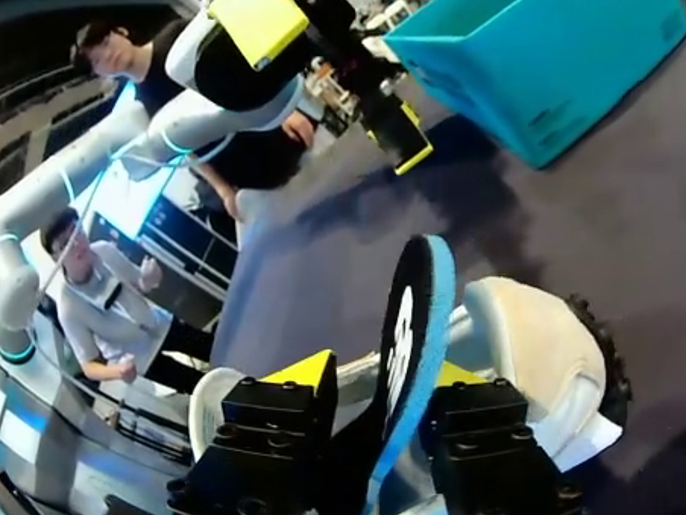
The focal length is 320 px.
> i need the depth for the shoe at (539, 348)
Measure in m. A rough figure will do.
About 0.08m.
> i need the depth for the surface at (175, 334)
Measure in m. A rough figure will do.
About 1.47m.
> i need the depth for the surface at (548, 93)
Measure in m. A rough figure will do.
About 0.19m.
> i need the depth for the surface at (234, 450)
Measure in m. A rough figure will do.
About 0.07m.
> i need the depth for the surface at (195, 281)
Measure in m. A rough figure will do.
About 2.73m.
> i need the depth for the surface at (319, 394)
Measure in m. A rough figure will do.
About 0.10m.
